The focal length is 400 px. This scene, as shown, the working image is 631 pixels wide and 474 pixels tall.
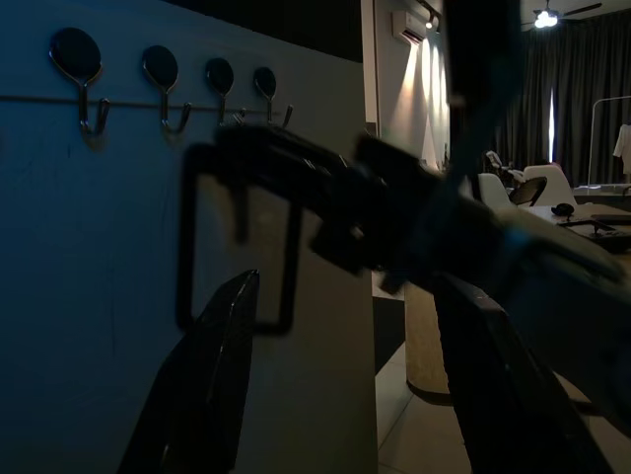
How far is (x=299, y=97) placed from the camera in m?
0.311

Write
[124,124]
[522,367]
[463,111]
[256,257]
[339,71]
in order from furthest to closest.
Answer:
[339,71] → [256,257] → [124,124] → [463,111] → [522,367]

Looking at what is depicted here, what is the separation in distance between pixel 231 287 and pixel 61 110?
0.132 metres

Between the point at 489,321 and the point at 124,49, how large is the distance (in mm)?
201

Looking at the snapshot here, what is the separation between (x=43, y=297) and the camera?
0.529 ft

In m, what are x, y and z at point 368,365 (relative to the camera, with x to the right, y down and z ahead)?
(0.055, 0.137, 0.429)

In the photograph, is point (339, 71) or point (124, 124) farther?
point (339, 71)

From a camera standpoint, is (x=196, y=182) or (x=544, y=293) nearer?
(x=544, y=293)

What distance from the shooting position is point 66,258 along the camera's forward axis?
0.168m

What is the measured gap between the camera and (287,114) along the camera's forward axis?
294mm

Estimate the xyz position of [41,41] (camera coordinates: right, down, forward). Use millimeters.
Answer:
(-113, -81, 158)

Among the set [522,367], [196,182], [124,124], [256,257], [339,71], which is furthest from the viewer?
[339,71]

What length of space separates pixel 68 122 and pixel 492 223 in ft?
0.615

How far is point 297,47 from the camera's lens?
0.310 metres

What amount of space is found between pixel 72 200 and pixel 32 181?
0.017 m

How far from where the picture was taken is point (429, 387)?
40.5 cm

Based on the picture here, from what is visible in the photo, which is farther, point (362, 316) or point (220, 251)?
point (362, 316)

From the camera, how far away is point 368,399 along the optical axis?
431 millimetres

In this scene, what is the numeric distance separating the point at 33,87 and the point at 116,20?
0.056 metres

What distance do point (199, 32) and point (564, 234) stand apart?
221 millimetres

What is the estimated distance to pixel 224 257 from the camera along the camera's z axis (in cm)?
24.6

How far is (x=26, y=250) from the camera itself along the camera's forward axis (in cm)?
15.6

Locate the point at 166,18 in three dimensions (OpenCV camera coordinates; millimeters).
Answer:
(-82, -119, 209)
